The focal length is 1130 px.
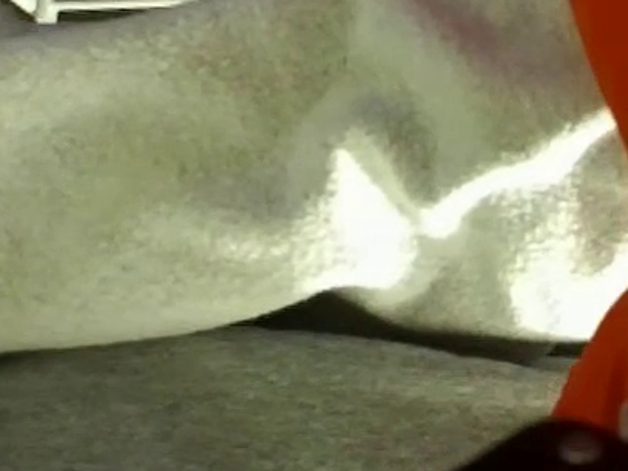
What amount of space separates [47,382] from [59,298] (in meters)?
0.03

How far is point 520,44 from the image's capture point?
29.0 centimetres

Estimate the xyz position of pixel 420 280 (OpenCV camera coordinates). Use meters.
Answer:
(0.031, 0.013, 0.332)

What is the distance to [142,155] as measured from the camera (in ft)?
1.09

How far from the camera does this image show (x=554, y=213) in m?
0.30

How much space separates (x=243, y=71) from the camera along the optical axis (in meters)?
0.32

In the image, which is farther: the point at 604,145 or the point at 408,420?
the point at 408,420

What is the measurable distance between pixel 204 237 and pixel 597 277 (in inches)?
4.34

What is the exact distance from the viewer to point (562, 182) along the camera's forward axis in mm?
291

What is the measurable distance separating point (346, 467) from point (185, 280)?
7.0 cm

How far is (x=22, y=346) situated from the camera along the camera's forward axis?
360 millimetres

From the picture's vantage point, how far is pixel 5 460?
34.3 cm

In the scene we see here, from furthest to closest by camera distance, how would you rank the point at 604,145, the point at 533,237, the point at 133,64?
the point at 133,64 → the point at 533,237 → the point at 604,145

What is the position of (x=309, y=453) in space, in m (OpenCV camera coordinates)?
(-0.001, 0.063, 0.336)

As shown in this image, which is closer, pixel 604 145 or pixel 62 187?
pixel 604 145

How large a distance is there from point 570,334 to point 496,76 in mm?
83

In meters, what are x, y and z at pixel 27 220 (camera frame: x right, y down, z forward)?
(-0.078, -0.004, 0.343)

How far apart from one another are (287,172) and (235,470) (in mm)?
88

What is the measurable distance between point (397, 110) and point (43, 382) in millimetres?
135

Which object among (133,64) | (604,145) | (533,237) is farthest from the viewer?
(133,64)

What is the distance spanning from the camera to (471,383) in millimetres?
331

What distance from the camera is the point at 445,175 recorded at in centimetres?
30.1
